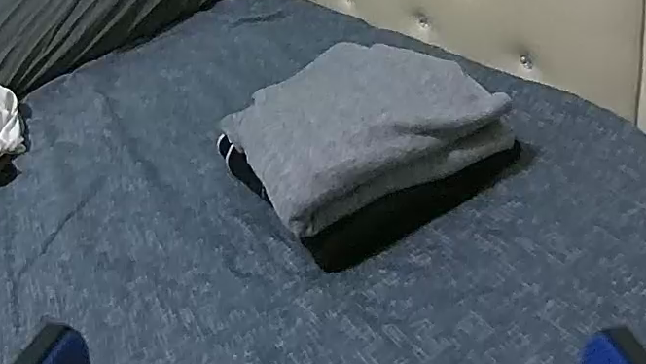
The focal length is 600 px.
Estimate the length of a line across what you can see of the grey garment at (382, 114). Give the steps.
Real size ≈ 22.8 cm
Endpoints: (257, 174), (467, 74)
Apparent size = √((467 - 257)² + (174 - 74)²) = 233 px
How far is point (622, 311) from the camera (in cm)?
41.7
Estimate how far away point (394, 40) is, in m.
0.880
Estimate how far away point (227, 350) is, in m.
0.492
